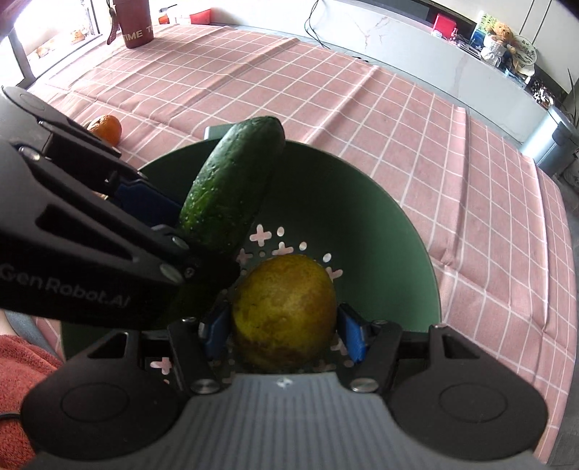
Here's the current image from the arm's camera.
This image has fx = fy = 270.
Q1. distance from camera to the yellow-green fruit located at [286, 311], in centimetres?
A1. 11.6

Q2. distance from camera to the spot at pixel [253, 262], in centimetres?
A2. 20.4

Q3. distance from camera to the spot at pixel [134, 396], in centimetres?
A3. 4.8

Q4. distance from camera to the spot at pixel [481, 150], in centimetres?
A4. 31.0

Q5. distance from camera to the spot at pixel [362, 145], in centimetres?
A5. 27.9

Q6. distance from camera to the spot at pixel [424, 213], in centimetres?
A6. 24.1

